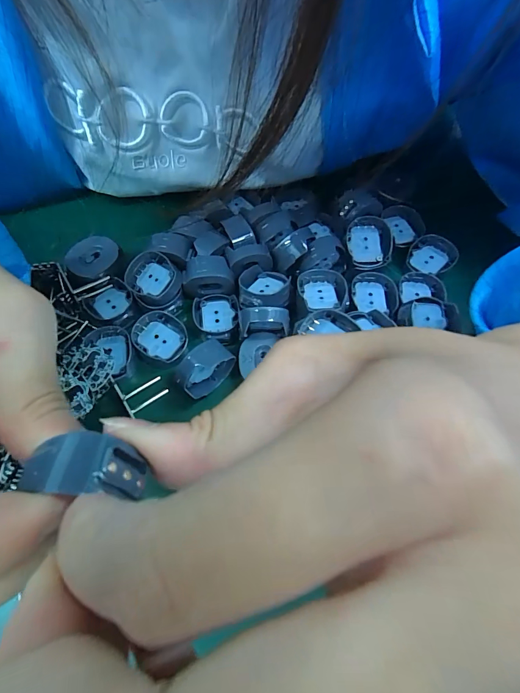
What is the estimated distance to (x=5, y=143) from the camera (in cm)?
17.8

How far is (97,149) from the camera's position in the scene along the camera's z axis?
182mm

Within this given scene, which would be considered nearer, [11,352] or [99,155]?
[11,352]

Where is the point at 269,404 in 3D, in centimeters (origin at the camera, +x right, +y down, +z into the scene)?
(0.2, 1.4, 8.7)

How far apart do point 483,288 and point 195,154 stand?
0.159 m

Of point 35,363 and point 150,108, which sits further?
point 150,108

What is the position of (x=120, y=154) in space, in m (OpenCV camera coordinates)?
(-0.077, -0.106, 0.185)

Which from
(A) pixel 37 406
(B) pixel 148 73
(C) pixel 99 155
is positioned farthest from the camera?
(C) pixel 99 155

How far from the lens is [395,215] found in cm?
22.9

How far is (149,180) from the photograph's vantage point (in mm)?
201

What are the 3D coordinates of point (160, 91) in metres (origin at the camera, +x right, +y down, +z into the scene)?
(-0.050, -0.126, 0.165)

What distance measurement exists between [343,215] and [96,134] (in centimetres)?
14.3

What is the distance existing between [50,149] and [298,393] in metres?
0.201

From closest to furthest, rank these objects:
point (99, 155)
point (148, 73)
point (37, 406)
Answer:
point (37, 406) → point (148, 73) → point (99, 155)

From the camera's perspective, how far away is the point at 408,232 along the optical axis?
0.225 m

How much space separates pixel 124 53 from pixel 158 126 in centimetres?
3.4

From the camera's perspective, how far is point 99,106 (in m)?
0.161

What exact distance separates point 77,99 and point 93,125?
0.014m

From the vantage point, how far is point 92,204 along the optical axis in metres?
0.233

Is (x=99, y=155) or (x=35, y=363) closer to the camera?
(x=35, y=363)

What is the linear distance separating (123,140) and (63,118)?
3.0cm

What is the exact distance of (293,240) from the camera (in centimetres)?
19.4

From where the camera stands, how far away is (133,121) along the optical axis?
0.174m
